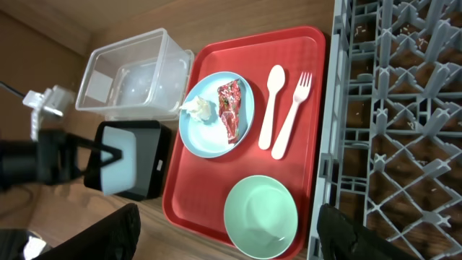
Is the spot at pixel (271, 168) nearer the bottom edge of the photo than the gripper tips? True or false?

False.

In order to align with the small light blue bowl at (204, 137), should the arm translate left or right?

Left.

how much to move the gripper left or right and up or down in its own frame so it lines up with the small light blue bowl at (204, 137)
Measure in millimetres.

Left by 53 mm and down by 150 mm.

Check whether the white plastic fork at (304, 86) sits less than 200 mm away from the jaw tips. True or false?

False.

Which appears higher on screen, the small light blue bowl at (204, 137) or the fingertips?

The small light blue bowl at (204, 137).

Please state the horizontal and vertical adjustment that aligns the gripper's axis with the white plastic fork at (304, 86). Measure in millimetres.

Right by 129 mm and down by 29 mm.

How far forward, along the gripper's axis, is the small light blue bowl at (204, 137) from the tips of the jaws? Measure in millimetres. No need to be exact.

371 mm.

